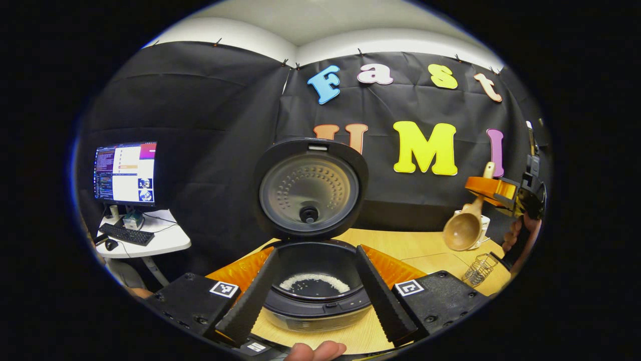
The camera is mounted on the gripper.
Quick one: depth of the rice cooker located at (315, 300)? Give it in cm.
16.9 centimeters
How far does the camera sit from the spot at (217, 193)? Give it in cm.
76.7 centimeters
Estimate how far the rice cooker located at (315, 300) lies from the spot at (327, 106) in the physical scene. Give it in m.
1.002 meters
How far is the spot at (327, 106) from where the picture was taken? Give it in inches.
34.1 inches
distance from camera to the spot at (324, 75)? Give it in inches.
33.2 inches
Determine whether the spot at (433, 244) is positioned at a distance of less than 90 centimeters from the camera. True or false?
true
